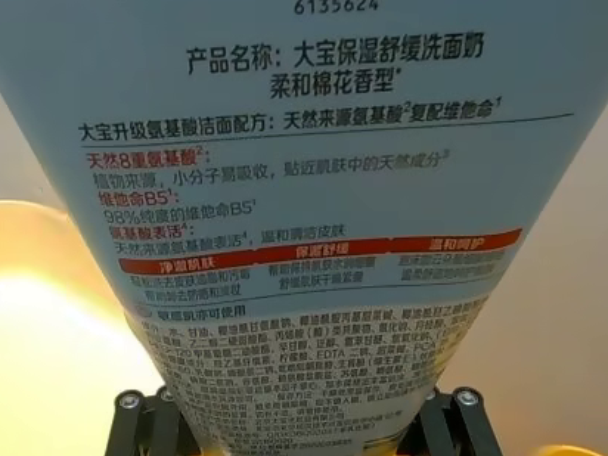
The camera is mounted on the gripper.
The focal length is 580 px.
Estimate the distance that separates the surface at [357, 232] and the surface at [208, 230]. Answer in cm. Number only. 1.9
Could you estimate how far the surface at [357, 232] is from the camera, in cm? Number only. 7.4
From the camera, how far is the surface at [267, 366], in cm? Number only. 9.4
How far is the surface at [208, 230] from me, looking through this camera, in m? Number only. 0.072
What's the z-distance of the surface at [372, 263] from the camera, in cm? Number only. 7.9
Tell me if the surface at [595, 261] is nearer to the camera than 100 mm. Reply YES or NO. NO
